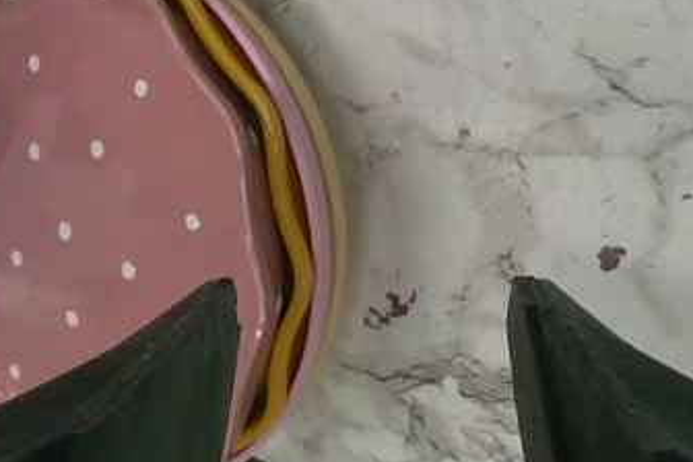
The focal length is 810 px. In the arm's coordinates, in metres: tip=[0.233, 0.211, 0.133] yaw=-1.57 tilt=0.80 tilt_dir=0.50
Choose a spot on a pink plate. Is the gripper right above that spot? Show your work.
Pink plate: at (69, 166)
Going straight down, the gripper lands at: (560, 186)
Gap right in the image ~ -0.160 m
Gap up in the image ~ 0.005 m
Image right, in the arm's axes = (cos(yaw), sin(yaw)) = (cos(-1.57), sin(-1.57)) = (0.001, -1.000)
Image up, in the arm's axes = (-sin(yaw), cos(yaw)) = (1.000, 0.001)
Move = gap right * image right + gap up * image up = -0.160 * (0.001, -1.000) + 0.005 * (1.000, 0.001) = (0.005, 0.160) m
Target = tip + move = (0.233, 0.211) + (0.005, 0.160) = (0.238, 0.371) m
Length of the move = sqrt(0.005**2 + 0.160**2) = 0.160 m
Lined up (within 0.02 m)? 0.160 >= 0.02, so no
